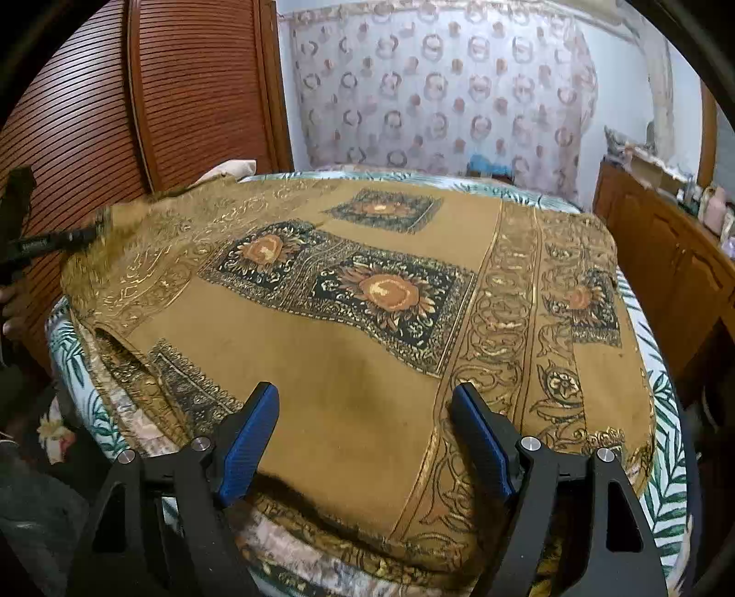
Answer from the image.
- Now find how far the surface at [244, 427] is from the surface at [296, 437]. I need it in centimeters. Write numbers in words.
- four centimetres
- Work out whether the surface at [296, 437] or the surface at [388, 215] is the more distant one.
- the surface at [388, 215]
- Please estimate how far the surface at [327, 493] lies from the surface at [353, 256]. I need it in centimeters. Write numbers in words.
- sixteen centimetres
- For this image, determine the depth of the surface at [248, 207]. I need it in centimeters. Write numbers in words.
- thirty centimetres
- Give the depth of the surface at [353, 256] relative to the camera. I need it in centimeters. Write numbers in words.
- twenty-one centimetres
